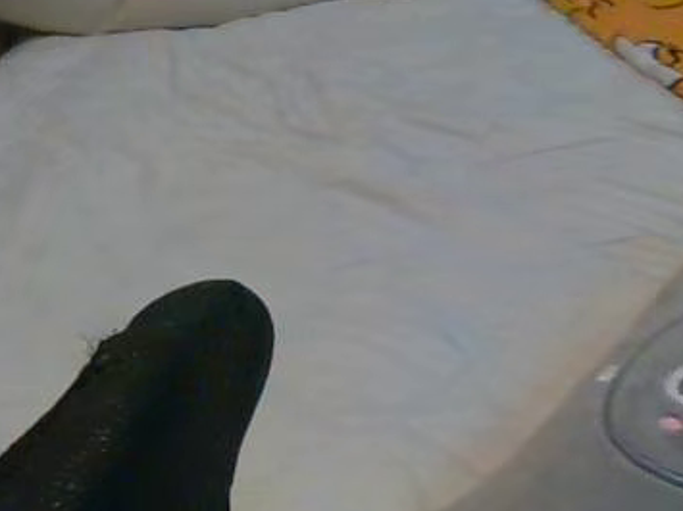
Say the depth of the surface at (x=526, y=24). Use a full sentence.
The distance from the camera to the surface at (x=526, y=24) is 34.7 inches.
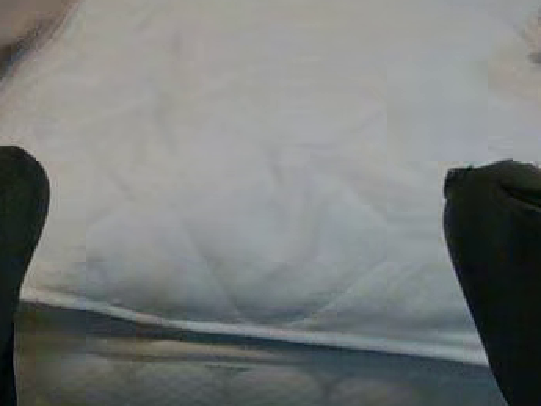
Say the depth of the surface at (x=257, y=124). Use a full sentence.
The distance from the camera to the surface at (x=257, y=124) is 19.7 inches.
